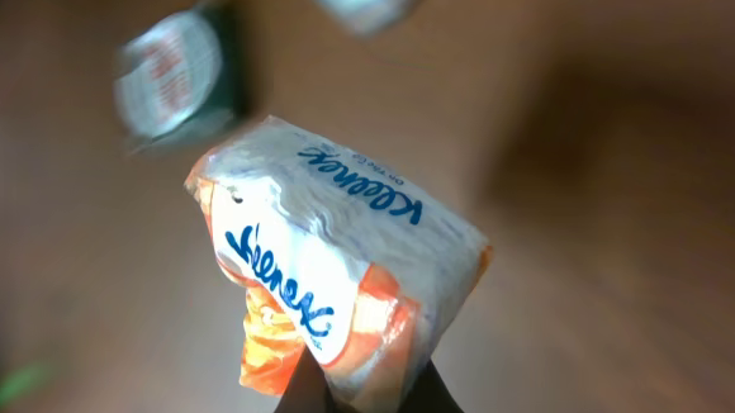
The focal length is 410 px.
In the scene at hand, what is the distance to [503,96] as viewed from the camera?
0.577 feet

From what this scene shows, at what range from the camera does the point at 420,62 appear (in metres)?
0.188

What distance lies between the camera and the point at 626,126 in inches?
6.32

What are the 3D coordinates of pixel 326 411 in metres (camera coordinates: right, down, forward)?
(-0.006, 0.031, 0.062)

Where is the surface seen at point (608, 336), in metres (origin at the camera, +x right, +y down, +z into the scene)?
(0.097, 0.052, 0.168)

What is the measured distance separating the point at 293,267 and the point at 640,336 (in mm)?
155

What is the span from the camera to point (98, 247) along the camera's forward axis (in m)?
0.279

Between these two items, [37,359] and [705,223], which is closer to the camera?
[705,223]

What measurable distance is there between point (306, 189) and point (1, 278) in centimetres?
39.0

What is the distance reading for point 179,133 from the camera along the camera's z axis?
0.225 m

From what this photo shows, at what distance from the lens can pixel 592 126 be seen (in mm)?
165

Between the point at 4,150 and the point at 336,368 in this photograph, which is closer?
the point at 336,368

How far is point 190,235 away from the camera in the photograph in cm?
24.6

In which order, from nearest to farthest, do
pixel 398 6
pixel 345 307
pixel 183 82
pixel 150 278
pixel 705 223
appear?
pixel 345 307 < pixel 705 223 < pixel 398 6 < pixel 183 82 < pixel 150 278

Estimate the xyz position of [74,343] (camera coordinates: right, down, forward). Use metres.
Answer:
(-0.221, 0.104, 0.298)

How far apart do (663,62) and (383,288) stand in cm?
15.5

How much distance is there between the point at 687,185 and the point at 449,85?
0.322 feet

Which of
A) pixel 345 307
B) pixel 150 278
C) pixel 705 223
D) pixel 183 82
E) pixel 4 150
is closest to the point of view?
pixel 345 307

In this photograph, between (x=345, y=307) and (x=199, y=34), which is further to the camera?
(x=199, y=34)

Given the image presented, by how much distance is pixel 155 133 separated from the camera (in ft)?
0.727

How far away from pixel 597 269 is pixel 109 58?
30.4 cm

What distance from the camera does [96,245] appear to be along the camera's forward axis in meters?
0.279

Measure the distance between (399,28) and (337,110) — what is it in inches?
1.88
